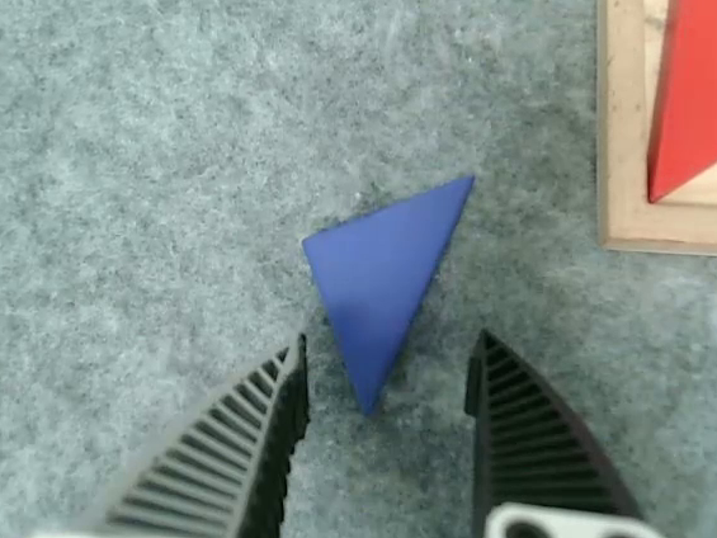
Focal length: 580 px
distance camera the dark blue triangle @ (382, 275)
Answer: About 12.6 centimeters.
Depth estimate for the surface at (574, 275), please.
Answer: About 13.3 centimeters.
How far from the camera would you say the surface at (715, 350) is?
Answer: About 13.1 centimeters.
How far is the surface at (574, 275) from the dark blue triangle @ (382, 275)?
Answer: About 4.5 centimeters.
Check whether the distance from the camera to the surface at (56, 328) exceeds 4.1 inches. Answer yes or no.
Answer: Yes.
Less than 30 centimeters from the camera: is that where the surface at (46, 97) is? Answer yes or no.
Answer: Yes.
